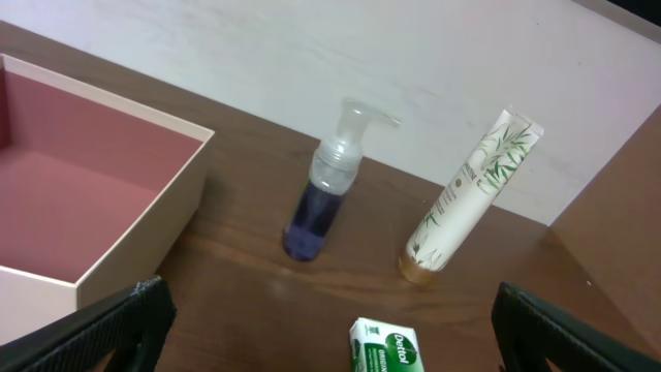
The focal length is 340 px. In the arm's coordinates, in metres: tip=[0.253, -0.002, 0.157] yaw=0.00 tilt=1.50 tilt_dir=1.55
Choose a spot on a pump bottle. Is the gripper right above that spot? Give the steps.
Pump bottle: at (325, 196)
Spot straight below the gripper: below the image
Error right in the image ≈ 0.024 m
Error up in the image ≈ 0.198 m
Image right, in the arm's axes = (cos(yaw), sin(yaw)) = (cos(0.00), sin(0.00)) = (1.000, 0.000)
Image up, in the arm's axes = (-sin(yaw), cos(yaw)) = (0.000, 1.000)
Move = error right * image right + error up * image up = 0.024 * (1.000, 0.000) + 0.198 * (0.000, 1.000) = (0.024, 0.198) m
Target = tip + move = (0.253, -0.002) + (0.024, 0.198) = (0.277, 0.196) m
Distance to move = sqrt(0.024^2 + 0.198^2) = 0.199 m
Lined up (within 0.02 m)? 0.199 >= 0.02, so no
